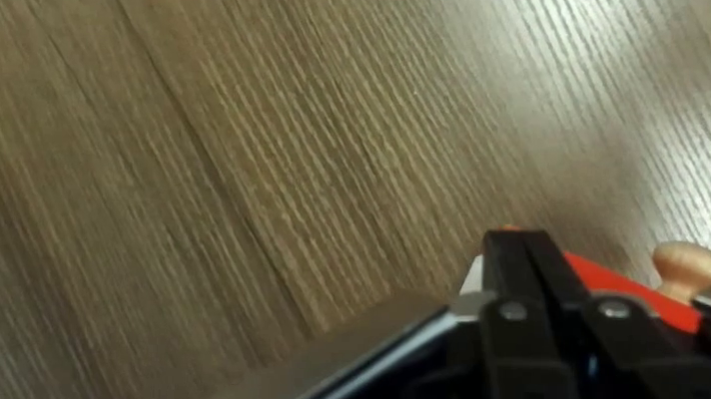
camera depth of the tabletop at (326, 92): 288 mm.
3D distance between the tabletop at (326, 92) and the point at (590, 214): 112 mm.
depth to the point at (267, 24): 293 mm.
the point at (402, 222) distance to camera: 280 mm.
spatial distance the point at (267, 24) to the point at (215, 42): 22 mm.
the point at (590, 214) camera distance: 268 mm.
